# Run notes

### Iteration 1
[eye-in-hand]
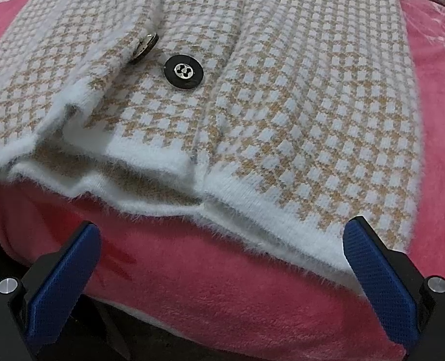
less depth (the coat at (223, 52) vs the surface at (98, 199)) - the surface at (98, 199)
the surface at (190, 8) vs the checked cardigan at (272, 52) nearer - the checked cardigan at (272, 52)
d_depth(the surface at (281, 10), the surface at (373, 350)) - 9.4 centimeters

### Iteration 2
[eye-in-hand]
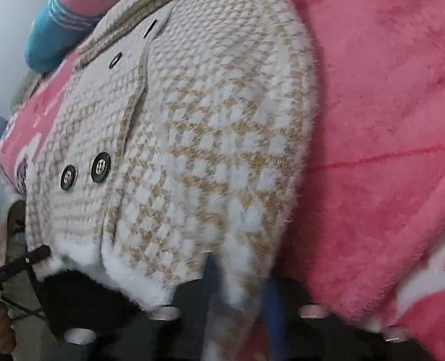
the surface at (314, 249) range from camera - 11.4 centimeters
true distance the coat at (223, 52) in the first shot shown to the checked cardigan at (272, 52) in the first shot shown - 3.6 centimeters
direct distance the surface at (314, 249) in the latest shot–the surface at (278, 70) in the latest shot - 9.8 centimeters
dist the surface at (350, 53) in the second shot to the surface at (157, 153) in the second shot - 13.7 centimeters
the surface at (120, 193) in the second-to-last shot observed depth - 16.0 centimeters
